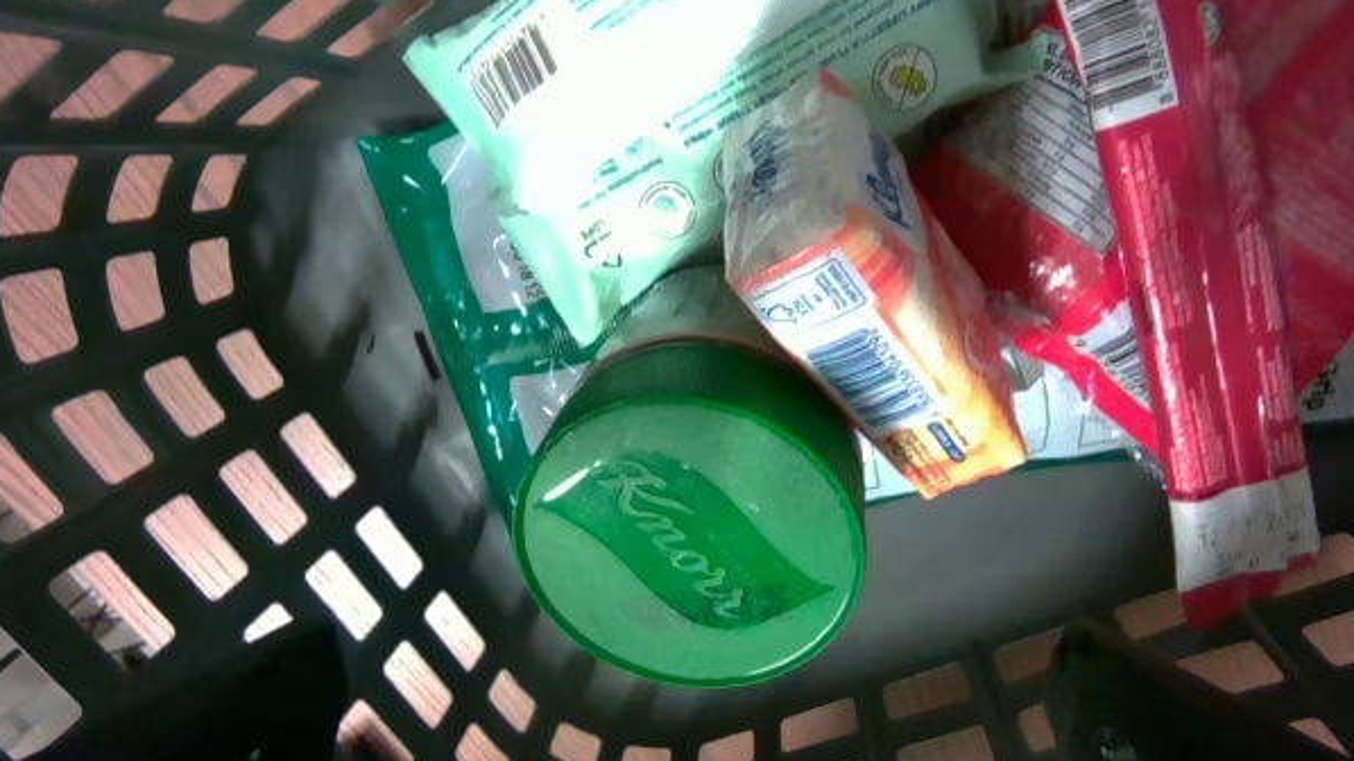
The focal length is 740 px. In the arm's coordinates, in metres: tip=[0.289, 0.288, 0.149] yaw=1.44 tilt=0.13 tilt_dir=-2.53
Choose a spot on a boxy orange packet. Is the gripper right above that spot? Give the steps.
Boxy orange packet: pixel (866, 288)
Going straight down, the gripper lands at: (703, 515)
Offset right in the picture ≈ 0.025 m
Offset up in the picture ≈ 0.041 m
Picture right, in the arm's axes = (cos(yaw), sin(yaw)) = (cos(1.44), sin(1.44)) = (0.130, 0.991)
Picture up, in the arm's axes = (-sin(yaw), cos(yaw)) = (-0.991, 0.130)
Move = offset right × picture right + offset up × picture up = 0.025 × (0.130, 0.991) + 0.041 × (-0.991, 0.130) = (-0.037, 0.030) m
New position = tip + move = (0.289, 0.288) + (-0.037, 0.030) = (0.252, 0.318) m
Distance to move = √((-0.037)² + 0.030²) = 0.048 m
Lined up (within 0.02 m)? 0.048 ≥ 0.02, so no
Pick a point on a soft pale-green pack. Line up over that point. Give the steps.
Soft pale-green pack: pixel (639, 105)
Going straight down, the gripper lands at: (703, 515)
Offset right in the picture ≈ -0.019 m
Offset up in the picture ≈ 0.068 m
Picture right, in the arm's axes = (cos(yaw), sin(yaw)) = (cos(1.44), sin(1.44)) = (0.130, 0.991)
Picture up, in the arm's axes = (-sin(yaw), cos(yaw)) = (-0.991, 0.130)
Move = offset right × picture right + offset up × picture up = -0.019 × (0.130, 0.991) + 0.068 × (-0.991, 0.130) = (-0.070, -0.010) m
New position = tip + move = (0.289, 0.288) + (-0.070, -0.010) = (0.219, 0.278) m
Distance to move = √((-0.070)² + (-0.010)²) = 0.071 m
Lined up before the move (within 0.02 m)? 0.071 ≥ 0.02, so no
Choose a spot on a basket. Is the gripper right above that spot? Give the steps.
Basket: pixel (164, 288)
Going straight down, the gripper lands at: (703, 515)
Offset right in the picture ≈ -0.140 m
Offset up in the picture ≈ 0.025 m
Picture right, in the arm's axes = (cos(yaw), sin(yaw)) = (cos(1.44), sin(1.44)) = (0.130, 0.991)
Picture up, in the arm's axes = (-sin(yaw), cos(yaw)) = (-0.991, 0.130)
Move = offset right × picture right + offset up × picture up = -0.140 × (0.130, 0.991) + 0.025 × (-0.991, 0.130) = (-0.043, -0.135) m
New position = tip + move = (0.289, 0.288) + (-0.043, -0.135) = (0.246, 0.153) m
Distance to move = √((-0.043)² + (-0.135)²) = 0.142 m
Lined up (within 0.02 m)? 0.142 ≥ 0.02, so no
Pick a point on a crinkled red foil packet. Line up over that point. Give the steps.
Crinkled red foil packet: pixel (1183, 241)
Going straight down, the gripper lands at: (703, 515)
Offset right in the picture ≈ 0.093 m
Offset up in the picture ≈ 0.045 m
Picture right, in the arm's axes = (cos(yaw), sin(yaw)) = (cos(1.44), sin(1.44)) = (0.130, 0.991)
Picture up, in the arm's axes = (-sin(yaw), cos(yaw)) = (-0.991, 0.130)
Move = offset right × picture right + offset up × picture up = 0.093 × (0.130, 0.991) + 0.045 × (-0.991, 0.130) = (-0.033, 0.098) m
New position = tip + move = (0.289, 0.288) + (-0.033, 0.098) = (0.256, 0.386) m
Distance to move = √((-0.033)² + 0.098²) = 0.103 m
Lined up before the move (within 0.02 m)? 0.103 ≥ 0.02, so no
